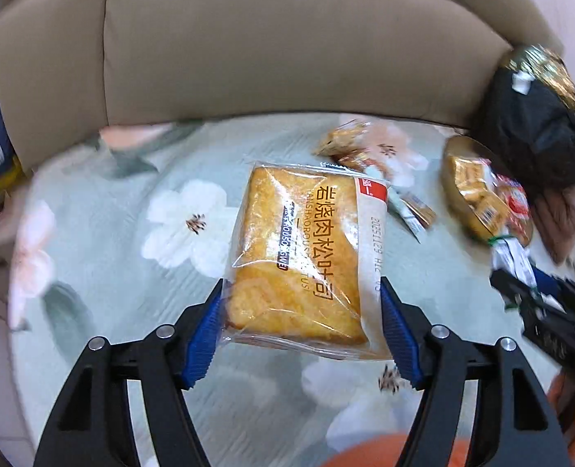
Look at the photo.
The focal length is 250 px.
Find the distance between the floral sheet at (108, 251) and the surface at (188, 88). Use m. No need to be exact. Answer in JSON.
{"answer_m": 0.26}
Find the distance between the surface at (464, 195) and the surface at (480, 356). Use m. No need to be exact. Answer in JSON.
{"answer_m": 0.40}
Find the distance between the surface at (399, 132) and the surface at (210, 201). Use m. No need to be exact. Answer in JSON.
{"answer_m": 0.41}
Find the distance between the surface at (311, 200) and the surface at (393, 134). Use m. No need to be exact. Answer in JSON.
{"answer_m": 0.44}
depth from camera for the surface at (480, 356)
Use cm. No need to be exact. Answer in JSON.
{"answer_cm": 6}
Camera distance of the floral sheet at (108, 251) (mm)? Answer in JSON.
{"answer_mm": 261}
